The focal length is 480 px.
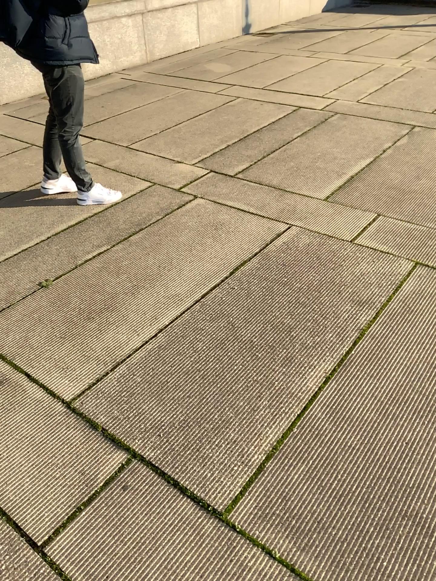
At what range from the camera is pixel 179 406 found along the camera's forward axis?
1.80 meters

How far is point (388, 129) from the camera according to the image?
4227 mm

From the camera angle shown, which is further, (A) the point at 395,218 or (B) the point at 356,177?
(B) the point at 356,177

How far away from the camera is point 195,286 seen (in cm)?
244

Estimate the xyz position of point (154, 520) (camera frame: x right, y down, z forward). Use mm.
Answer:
(-190, 713, 1452)

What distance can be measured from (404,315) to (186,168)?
2137 mm

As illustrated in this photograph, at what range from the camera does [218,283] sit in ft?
8.02

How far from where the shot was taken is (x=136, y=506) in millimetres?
1491

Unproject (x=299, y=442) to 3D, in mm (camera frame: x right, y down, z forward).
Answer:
(286, 549, 1661)

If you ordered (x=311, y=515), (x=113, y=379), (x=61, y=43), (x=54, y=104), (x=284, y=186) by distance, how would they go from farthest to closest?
(x=284, y=186), (x=54, y=104), (x=61, y=43), (x=113, y=379), (x=311, y=515)

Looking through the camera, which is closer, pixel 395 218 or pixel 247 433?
pixel 247 433

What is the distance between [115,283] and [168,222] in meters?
0.69

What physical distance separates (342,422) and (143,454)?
713 millimetres

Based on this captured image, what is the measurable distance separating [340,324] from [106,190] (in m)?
1.99

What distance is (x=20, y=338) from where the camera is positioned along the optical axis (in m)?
2.15

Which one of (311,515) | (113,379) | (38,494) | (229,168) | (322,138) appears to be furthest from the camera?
(322,138)

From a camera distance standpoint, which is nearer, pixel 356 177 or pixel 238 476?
pixel 238 476

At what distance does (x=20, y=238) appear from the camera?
9.45ft

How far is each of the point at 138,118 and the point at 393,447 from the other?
13.6 ft

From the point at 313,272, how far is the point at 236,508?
1.33m

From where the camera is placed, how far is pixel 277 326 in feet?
7.05

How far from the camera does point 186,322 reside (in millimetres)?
2205

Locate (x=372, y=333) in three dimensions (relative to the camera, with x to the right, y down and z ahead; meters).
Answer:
(0.68, 0.22, 2.09)
